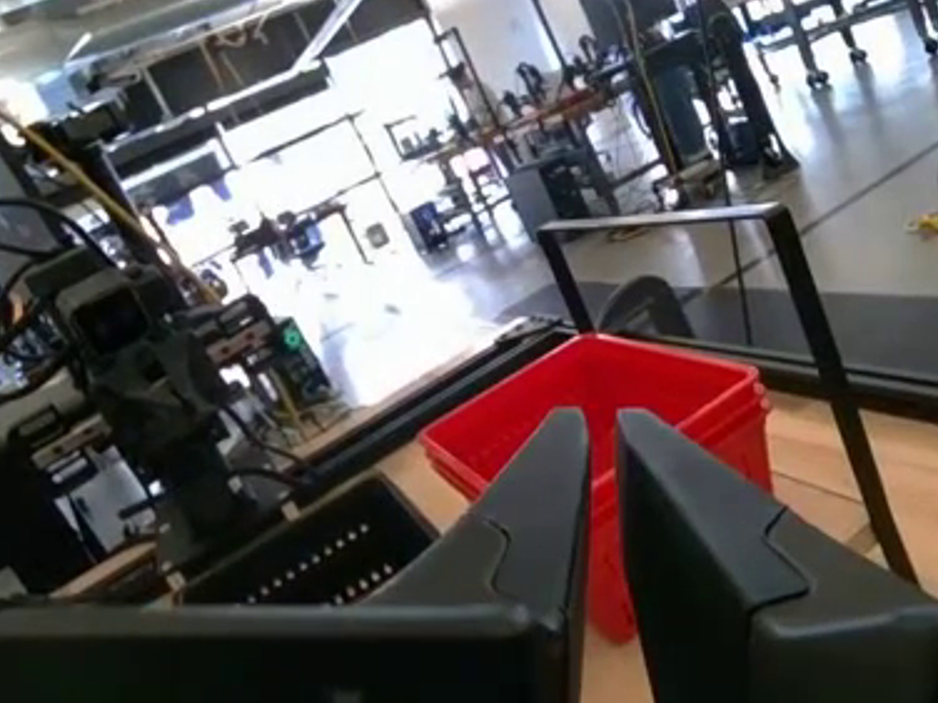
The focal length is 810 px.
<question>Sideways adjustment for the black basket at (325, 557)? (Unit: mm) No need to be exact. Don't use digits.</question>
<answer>Left by one hundred fourteen millimetres.</answer>
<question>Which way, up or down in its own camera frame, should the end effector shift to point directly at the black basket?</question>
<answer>Down.</answer>
